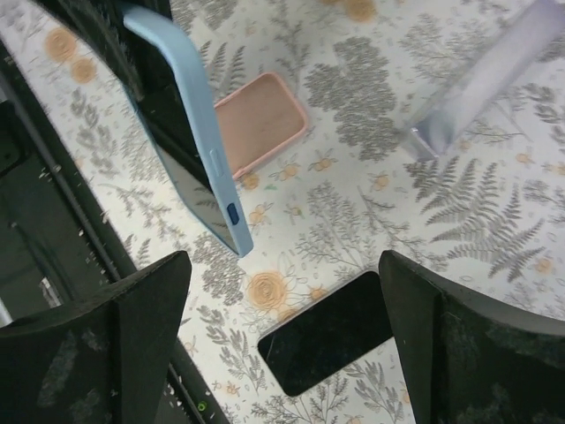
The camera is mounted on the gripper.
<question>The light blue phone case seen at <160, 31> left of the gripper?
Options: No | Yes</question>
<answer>Yes</answer>
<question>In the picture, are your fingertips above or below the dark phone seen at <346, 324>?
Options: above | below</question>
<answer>above</answer>
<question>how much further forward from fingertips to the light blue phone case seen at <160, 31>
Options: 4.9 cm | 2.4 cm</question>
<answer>4.9 cm</answer>
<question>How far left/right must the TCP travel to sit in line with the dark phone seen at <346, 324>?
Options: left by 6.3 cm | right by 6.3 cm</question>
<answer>right by 6.3 cm</answer>
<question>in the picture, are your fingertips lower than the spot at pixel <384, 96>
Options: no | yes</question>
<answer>yes</answer>
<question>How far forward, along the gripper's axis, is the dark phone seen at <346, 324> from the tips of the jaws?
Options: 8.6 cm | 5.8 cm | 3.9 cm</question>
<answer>5.8 cm</answer>
